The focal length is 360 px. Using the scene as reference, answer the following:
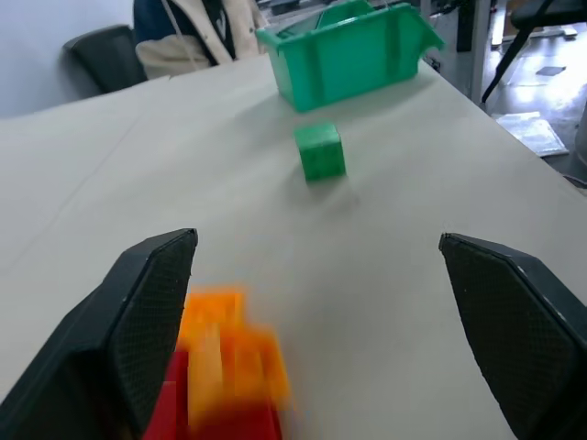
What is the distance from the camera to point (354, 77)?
1.260 ft

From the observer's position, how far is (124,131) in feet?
1.84

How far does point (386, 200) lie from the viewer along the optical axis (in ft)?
0.83

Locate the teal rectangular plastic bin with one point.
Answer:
(347,54)

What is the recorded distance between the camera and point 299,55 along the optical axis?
0.36 m

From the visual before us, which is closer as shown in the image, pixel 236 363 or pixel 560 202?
pixel 236 363

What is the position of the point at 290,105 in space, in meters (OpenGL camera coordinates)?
(-0.004, 0.147, -0.459)

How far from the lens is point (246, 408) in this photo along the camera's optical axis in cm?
13.0

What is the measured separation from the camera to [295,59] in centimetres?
35.9

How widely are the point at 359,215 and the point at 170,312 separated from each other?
0.18m

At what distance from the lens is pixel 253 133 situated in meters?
0.42

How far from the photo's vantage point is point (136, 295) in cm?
6.4

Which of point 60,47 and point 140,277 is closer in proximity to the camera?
point 140,277

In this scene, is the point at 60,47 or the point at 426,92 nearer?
the point at 426,92

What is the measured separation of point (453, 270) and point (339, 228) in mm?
147

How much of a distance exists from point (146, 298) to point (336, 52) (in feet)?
1.16

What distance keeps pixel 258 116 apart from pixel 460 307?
405mm

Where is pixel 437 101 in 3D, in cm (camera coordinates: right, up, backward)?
(14.7, 12.4, -37.0)
